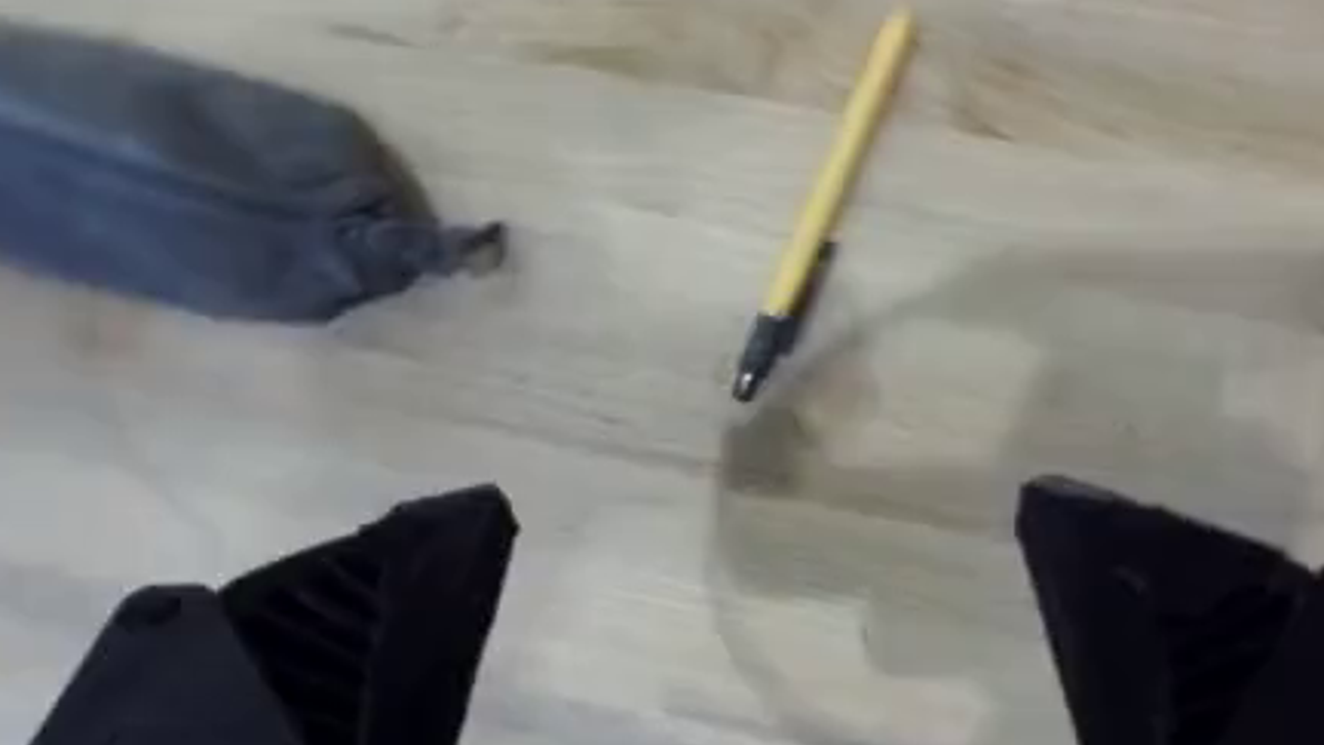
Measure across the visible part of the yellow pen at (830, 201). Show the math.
Actual size ≈ 14.3 cm
Edge pixels: (747, 401), (909, 13)
Size in pixels = √((909 − 747)² + (401 − 13)²) = 420 px
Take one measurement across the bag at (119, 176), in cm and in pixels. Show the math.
Actual size ≈ 8.3 cm
Edge pixels: (91, 283), (153, 49)
Size in pixels = √((153 − 91)² + (283 − 49)²) = 242 px
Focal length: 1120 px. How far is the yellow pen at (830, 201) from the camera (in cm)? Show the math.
Distance = focal length × actual size ÷ size in pixels = 1120 × 14.3 ÷ 420 = 38.1 cm
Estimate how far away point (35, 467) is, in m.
0.437
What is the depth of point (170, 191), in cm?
34.2
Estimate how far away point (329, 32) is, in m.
0.410
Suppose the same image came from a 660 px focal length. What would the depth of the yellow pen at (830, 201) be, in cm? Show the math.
Distance = focal length × actual size ÷ size in pixels = 660 × 14.3 ÷ 420 = 22.5 cm
